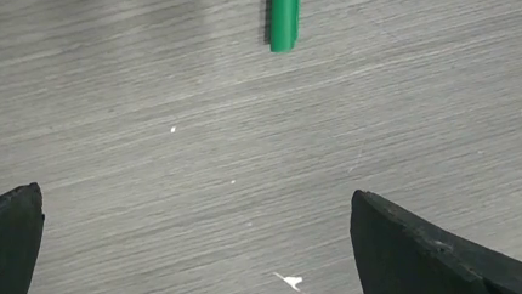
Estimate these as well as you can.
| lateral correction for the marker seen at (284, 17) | right |
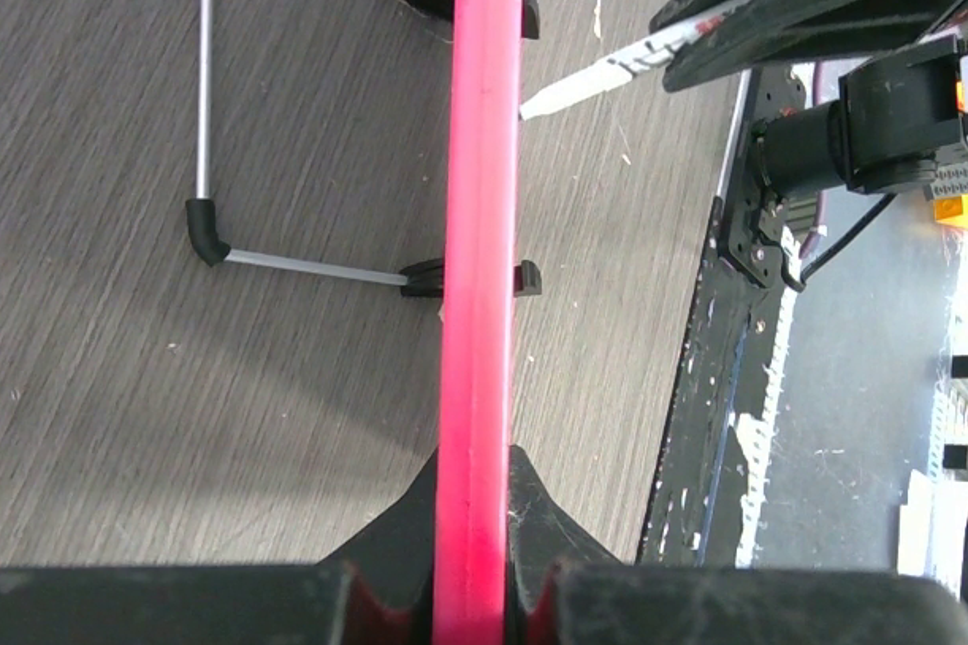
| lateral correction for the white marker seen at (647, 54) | right |
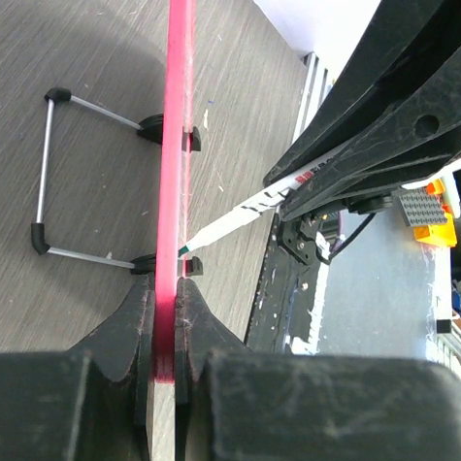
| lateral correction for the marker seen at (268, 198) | right |
